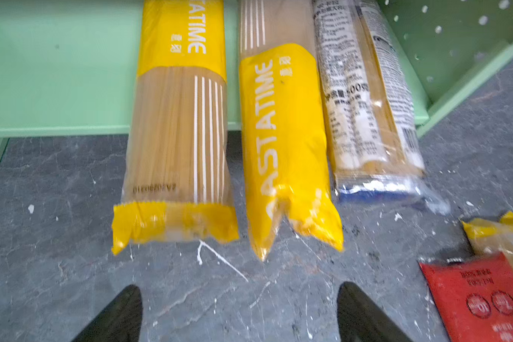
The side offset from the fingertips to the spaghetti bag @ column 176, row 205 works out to 3.8 cm left.
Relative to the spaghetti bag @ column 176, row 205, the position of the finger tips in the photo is lower.
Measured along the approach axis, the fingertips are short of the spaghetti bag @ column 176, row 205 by 6.2 cm.
